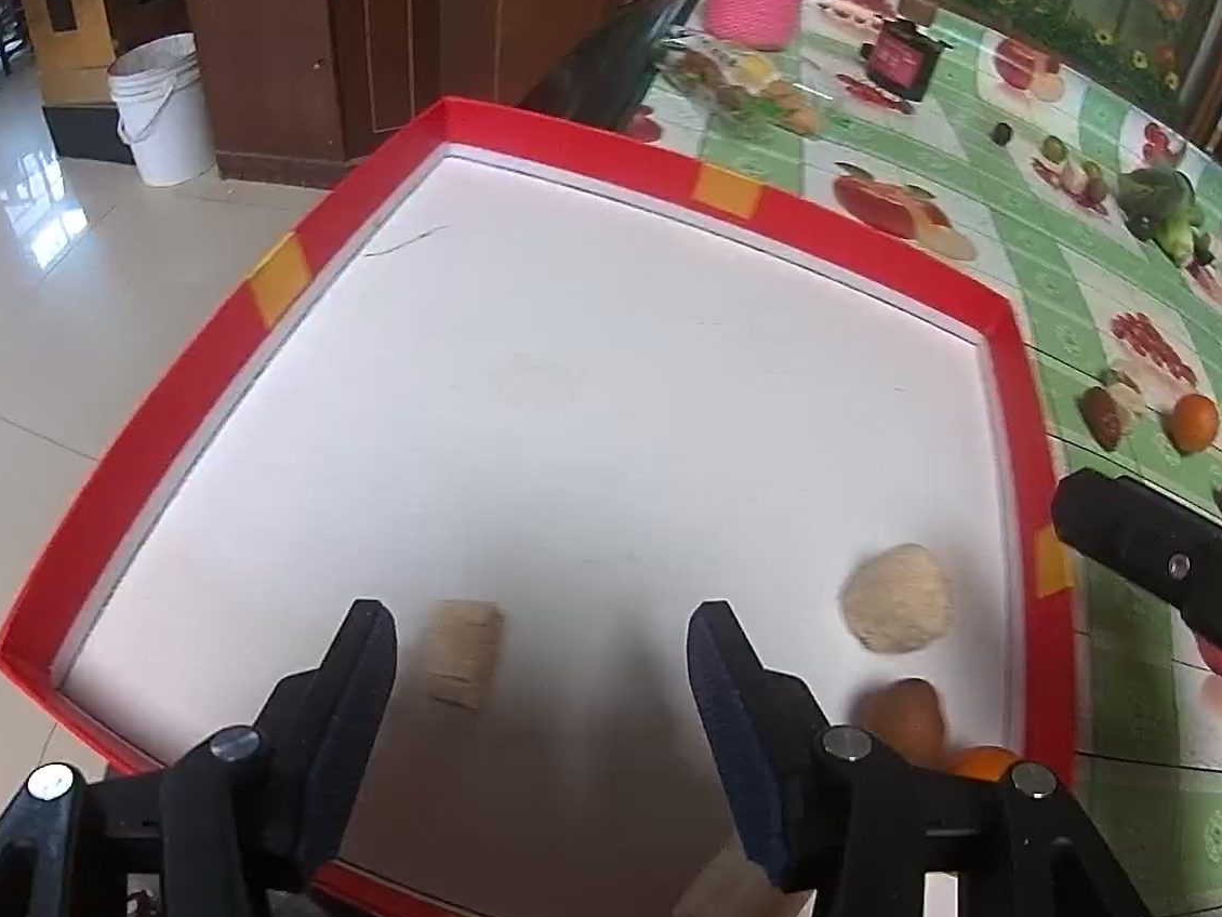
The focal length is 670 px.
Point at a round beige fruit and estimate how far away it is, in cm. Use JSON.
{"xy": [898, 600], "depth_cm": 15.0}
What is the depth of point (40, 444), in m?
1.037
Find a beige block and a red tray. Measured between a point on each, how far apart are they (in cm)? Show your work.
Beige block: pixel (465, 652), depth ≈ 14.1 cm
Red tray: pixel (138, 490), depth ≈ 15.1 cm
Offset across the image ≈ 9.4 cm
Depth offset = 15.1 − 14.1 = 1.0 cm
Straight-line distance = √(offset across the image² + depth offset²) = √(9.4² + 1.0²) = 9.5 cm
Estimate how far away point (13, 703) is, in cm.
74.9
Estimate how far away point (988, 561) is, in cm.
18.5
